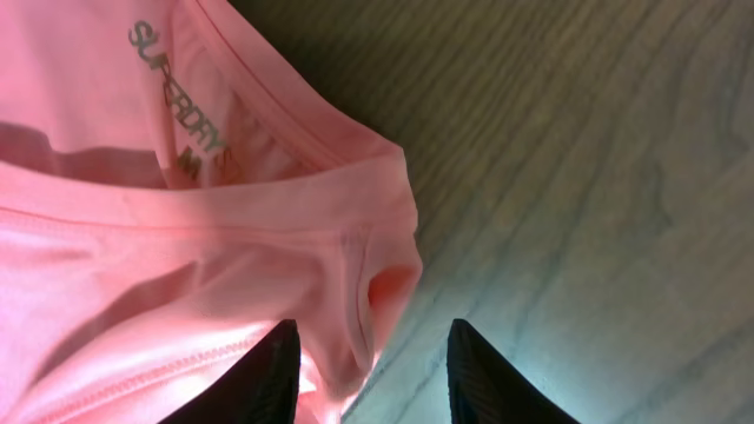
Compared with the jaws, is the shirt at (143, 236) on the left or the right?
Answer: left
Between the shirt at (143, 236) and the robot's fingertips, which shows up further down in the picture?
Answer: the robot's fingertips
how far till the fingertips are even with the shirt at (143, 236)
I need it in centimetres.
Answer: 3.9 cm
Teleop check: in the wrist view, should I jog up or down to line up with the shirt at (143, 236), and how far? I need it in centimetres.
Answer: 1.1 cm up
